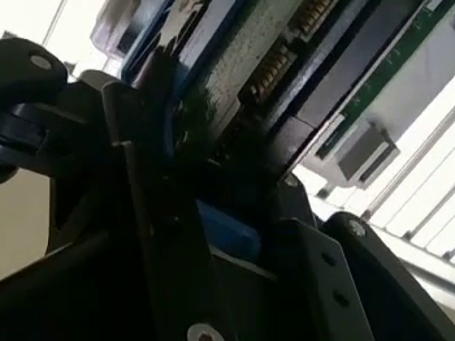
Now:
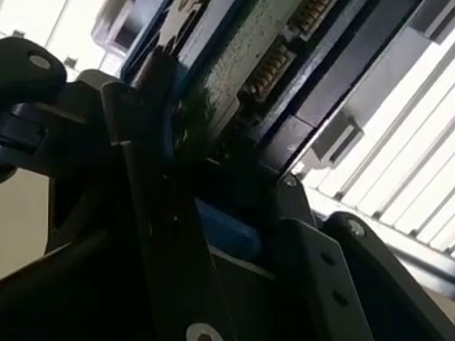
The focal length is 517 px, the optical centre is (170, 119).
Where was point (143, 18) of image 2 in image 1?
[145, 20]
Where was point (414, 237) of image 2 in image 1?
[447, 260]
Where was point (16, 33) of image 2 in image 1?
[7, 34]
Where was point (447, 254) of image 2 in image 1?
out of view
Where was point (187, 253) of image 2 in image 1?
on the gripper
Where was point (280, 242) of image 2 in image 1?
on the gripper
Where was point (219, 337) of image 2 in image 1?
on the gripper
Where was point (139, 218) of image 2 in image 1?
on the gripper
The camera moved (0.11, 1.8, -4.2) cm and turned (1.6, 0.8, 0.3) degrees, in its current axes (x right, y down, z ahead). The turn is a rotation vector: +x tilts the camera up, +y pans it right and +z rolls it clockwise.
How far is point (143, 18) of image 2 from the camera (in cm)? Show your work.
Match in image 1: (145, 20)
Lens distortion: small
Without the rotation = (145, 20) rotated by (-1.6, -0.8, -0.3) degrees = (137, 35)
Disparity in y = 35 - 18 = 17 px
Pixels from centre = 35 - 119 = -84 px
Depth = (focal length · move down - pixels from centre · move ahead) / disparity = (517 · 1.8 - (-84) · (-4.2)) / 17 = (930.6 - 352.8) / 17 = 577.8 / 17 = 34.0 cm
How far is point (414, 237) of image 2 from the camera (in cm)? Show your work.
Match in image 1: (447, 260)
Lens distortion: small
Without the rotation = (447, 260) rotated by (-1.6, -0.8, -0.3) degrees = (441, 273)
Disparity in y = 273 - 237 = 36 px
Pixels from centre = 273 - 119 = 154 px
Depth = (focal length · move down - pixels from centre · move ahead) / disparity = (517 · 1.8 - 154 · (-4.2)) / 36 = (930.6 - (-646.8)) / 36 = 1577.4 / 36 = 43.8 cm
